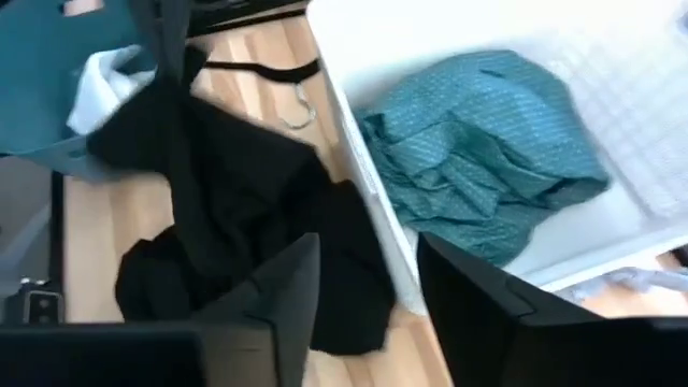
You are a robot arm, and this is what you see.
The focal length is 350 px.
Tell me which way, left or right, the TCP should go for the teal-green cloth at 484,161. Right
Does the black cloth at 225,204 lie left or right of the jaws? Left
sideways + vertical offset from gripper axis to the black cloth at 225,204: Left 14.6cm and down 9.8cm
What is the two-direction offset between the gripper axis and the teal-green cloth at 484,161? Right 14.9cm and down 5.1cm
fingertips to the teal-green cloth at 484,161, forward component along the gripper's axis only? 28.8cm
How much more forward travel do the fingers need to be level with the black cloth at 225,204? 27.3cm
